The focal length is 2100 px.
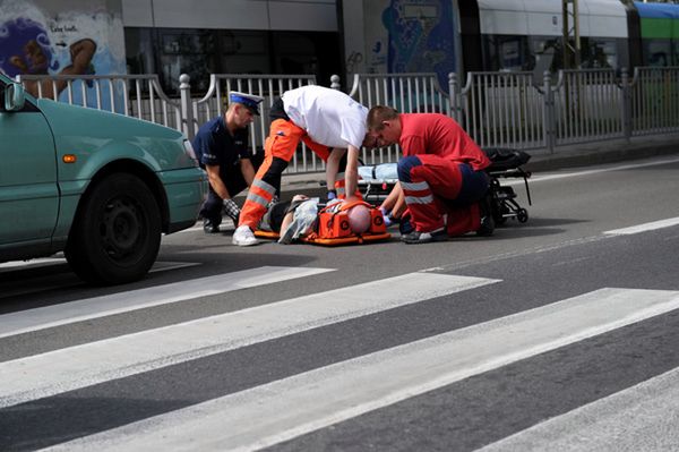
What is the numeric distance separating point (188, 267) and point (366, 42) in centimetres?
1924

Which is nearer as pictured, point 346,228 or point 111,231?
point 111,231

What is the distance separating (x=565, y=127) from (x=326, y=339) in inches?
1019

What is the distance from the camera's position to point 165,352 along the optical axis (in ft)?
31.1

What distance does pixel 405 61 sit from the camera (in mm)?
35339

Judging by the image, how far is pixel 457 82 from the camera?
3148 cm

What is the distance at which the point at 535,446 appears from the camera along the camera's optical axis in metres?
6.62

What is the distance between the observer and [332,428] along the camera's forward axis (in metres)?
7.08

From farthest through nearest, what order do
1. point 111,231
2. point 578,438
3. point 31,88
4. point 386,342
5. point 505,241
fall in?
point 31,88, point 505,241, point 111,231, point 386,342, point 578,438

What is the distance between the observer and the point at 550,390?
784 centimetres

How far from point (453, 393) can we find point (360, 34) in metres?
26.2

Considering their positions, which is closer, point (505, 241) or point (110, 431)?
point (110, 431)

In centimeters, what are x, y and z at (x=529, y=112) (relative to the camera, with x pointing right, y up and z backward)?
(305, 182, -3375)

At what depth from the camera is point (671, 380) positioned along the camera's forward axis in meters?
8.04

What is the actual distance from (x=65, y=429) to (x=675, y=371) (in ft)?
8.12

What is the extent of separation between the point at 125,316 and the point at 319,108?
6203 millimetres

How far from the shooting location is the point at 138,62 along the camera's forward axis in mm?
28252

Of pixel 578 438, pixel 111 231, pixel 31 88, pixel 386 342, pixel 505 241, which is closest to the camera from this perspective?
pixel 578 438

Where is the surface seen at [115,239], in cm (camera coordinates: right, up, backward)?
(-146, -9, -1371)

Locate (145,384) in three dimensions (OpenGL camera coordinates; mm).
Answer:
(-777, -635, -8408)

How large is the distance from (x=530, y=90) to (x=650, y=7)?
52.6ft

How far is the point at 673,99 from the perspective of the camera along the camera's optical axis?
3978cm

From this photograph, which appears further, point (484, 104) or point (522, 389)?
point (484, 104)
